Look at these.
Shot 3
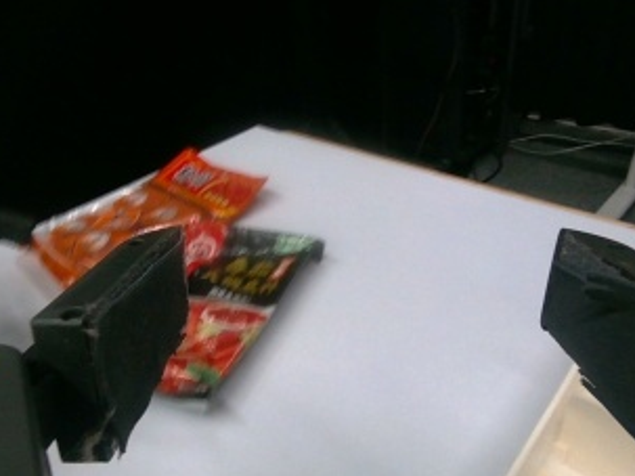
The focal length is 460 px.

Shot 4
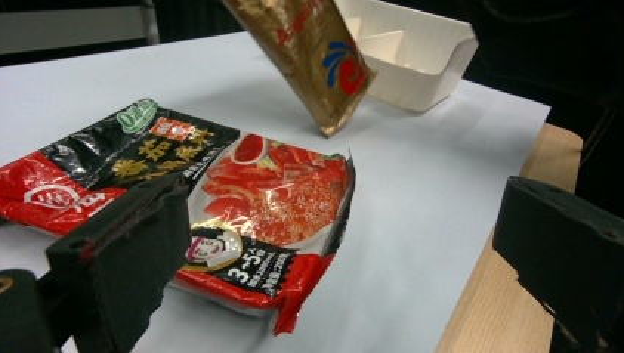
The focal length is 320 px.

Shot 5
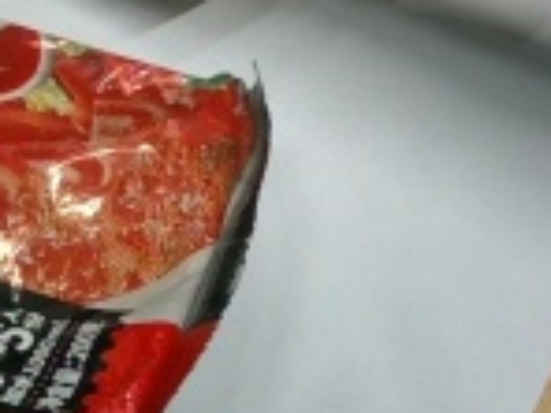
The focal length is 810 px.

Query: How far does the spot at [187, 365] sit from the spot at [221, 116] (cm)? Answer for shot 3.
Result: About 128.5 centimetres.
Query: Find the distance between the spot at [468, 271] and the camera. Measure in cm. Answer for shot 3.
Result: About 41.5 centimetres.
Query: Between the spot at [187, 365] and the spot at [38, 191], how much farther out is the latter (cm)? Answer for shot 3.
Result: About 79.8 centimetres.
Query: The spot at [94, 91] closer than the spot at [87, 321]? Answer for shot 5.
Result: No.
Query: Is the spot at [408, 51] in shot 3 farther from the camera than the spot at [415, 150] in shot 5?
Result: Yes.
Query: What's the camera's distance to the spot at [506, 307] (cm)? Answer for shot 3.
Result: About 37.2 centimetres.
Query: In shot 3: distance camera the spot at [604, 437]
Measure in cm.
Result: About 23.6 centimetres.
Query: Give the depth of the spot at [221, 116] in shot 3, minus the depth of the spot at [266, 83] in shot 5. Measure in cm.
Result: 118.2 centimetres.
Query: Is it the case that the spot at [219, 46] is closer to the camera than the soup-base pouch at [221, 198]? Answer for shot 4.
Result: No.
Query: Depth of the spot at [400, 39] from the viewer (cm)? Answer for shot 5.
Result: About 34.9 centimetres.
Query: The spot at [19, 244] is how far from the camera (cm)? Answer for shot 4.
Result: About 18.2 centimetres.
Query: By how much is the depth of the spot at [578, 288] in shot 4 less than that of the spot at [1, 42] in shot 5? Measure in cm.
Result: 17.4 centimetres.
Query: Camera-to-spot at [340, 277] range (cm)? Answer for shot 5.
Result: About 23.7 centimetres.
